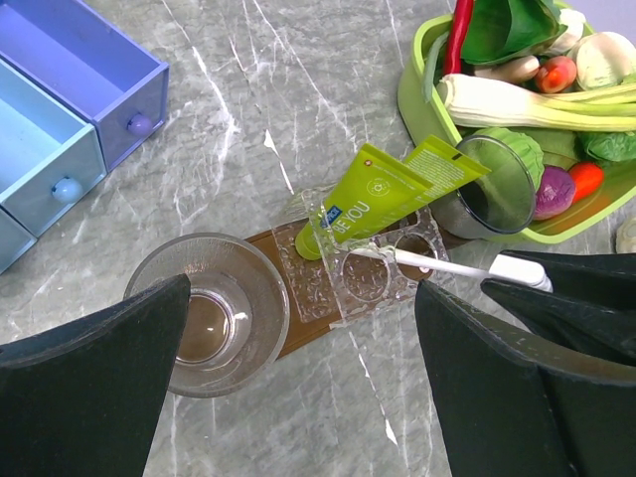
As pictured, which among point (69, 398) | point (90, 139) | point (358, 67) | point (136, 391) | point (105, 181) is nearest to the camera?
point (69, 398)

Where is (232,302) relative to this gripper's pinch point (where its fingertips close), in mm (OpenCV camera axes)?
(-53, 25, 123)

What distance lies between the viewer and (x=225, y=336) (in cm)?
29.4

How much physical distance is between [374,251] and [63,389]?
0.22 metres

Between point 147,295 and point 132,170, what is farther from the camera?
point 132,170

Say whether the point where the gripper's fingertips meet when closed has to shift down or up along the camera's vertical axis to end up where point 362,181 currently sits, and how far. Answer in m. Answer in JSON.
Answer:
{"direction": "up", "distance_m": 0.053}

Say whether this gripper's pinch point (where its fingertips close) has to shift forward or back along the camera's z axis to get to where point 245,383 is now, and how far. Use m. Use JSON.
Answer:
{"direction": "forward", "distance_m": 0.044}

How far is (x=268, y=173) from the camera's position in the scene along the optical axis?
1.259ft

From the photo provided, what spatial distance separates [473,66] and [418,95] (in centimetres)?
10.0

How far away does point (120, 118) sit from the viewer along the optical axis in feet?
0.94

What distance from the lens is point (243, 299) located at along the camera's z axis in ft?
0.83

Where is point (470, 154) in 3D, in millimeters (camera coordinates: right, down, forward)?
(126, -71, 317)

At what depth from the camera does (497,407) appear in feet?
0.26

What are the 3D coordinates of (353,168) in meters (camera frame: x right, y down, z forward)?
(0.021, -0.042, 0.225)

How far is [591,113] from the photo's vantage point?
0.45 meters

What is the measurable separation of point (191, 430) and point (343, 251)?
0.18m

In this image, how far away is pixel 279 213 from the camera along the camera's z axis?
374 mm

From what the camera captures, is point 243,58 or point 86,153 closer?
point 86,153

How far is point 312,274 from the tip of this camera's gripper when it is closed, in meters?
0.19

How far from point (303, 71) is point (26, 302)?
345 millimetres

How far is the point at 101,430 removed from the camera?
0.09 metres

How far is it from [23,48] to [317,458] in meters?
0.43

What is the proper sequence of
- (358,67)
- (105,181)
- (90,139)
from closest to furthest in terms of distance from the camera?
(90,139) < (105,181) < (358,67)

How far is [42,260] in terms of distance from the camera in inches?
11.54

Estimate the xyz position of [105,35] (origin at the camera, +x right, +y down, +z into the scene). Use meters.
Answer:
(-0.165, -0.161, 0.301)

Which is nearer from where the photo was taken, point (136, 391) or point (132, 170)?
point (136, 391)

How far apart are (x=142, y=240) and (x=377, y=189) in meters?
0.21
